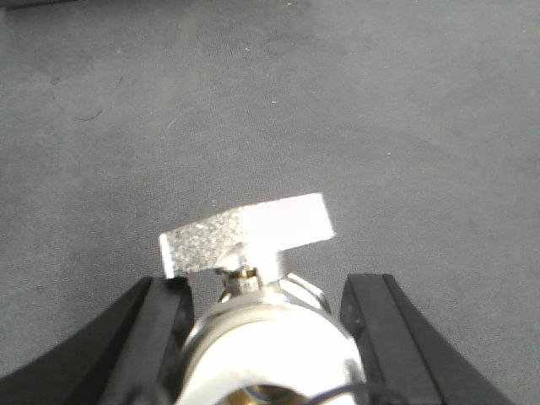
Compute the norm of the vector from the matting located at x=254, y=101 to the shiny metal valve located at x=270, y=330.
Roughly 50.7cm.
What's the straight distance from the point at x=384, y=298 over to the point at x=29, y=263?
roughly 43.7cm
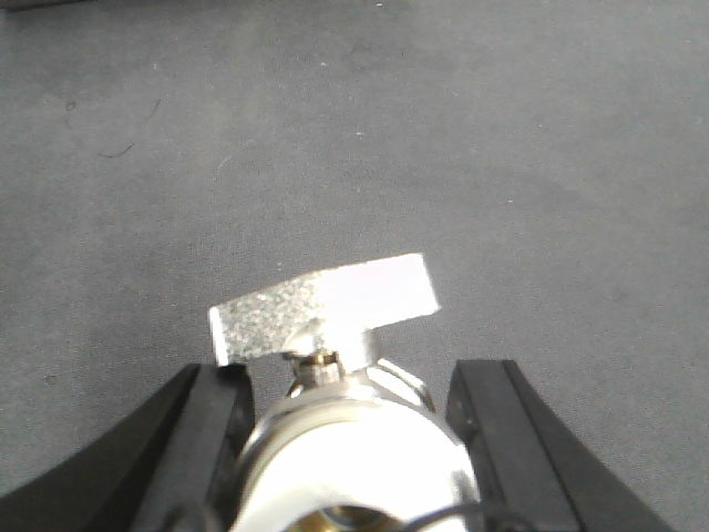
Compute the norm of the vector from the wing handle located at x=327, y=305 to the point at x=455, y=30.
Roughly 65.1cm.
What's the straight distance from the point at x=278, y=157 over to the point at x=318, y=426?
roughly 48.1cm
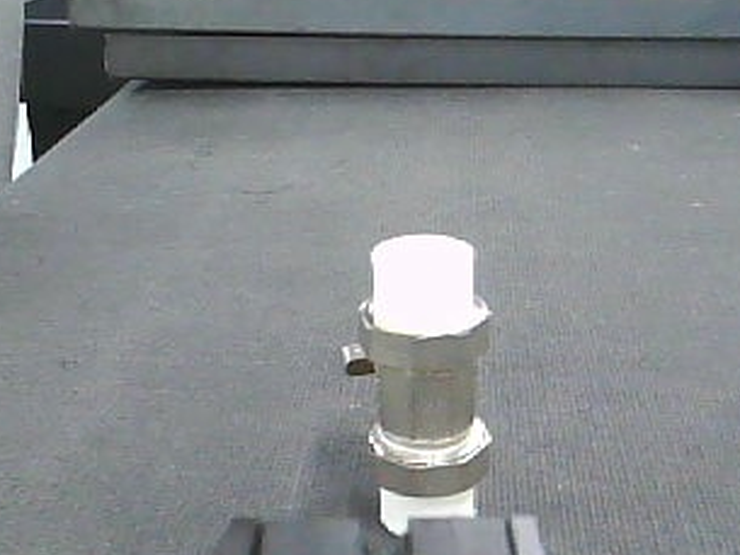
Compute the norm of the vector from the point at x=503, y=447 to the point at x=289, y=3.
Roughly 56.5cm.
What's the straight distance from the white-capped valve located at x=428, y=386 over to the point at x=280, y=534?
roughly 26.0cm
